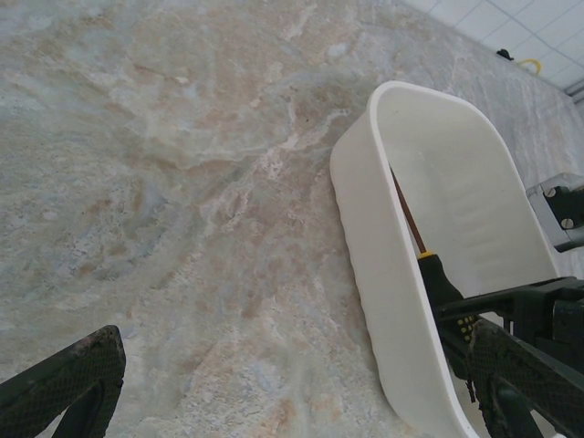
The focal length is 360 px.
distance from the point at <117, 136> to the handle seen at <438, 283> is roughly 23.5 cm
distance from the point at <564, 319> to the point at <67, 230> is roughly 26.0 cm
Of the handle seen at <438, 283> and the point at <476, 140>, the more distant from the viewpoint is the point at <476, 140>.
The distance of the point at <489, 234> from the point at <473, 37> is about 42.9 cm.
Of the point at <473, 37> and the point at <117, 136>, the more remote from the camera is the point at <473, 37>.
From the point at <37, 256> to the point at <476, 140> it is 32.8 cm.
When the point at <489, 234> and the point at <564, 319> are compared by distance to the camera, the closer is the point at <564, 319>.
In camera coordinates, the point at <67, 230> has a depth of 17.5 cm.
